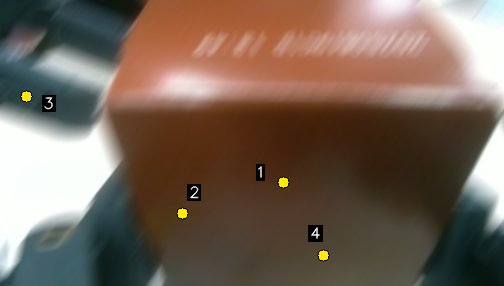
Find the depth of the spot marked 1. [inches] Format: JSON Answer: {"value_in": 2.4}
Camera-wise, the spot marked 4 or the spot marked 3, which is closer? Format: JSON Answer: {"value": "spot marked 4"}
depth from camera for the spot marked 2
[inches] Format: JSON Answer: {"value_in": 2.6}
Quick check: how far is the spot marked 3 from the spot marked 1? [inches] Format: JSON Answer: {"value_in": 4.6}
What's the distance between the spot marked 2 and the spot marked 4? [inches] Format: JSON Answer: {"value_in": 1.2}
